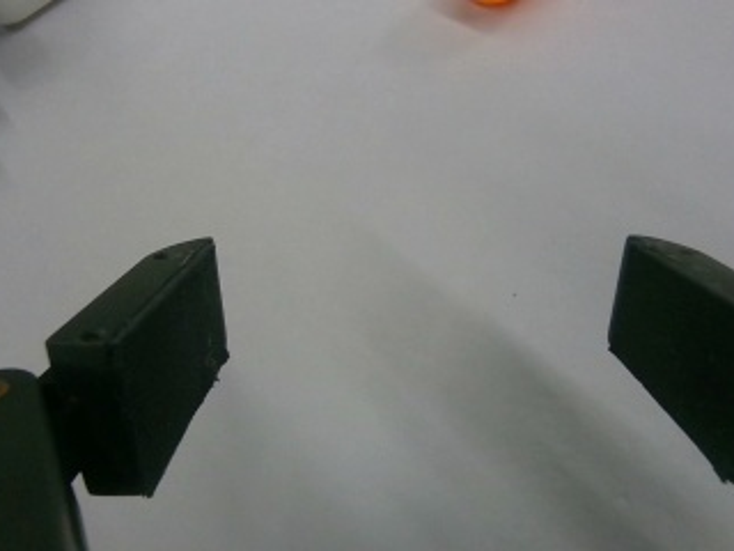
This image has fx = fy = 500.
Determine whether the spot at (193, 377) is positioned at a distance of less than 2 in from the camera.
No
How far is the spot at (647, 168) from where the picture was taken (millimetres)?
Somewhere near 157 mm.
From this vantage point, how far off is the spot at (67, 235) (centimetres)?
20.2 cm from the camera.
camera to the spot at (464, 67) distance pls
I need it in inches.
The camera is 7.8 in from the spot at (464, 67).
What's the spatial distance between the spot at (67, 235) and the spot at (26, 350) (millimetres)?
Roughly 49 mm in a straight line.
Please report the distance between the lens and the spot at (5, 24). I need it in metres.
It's about 0.306 m away.
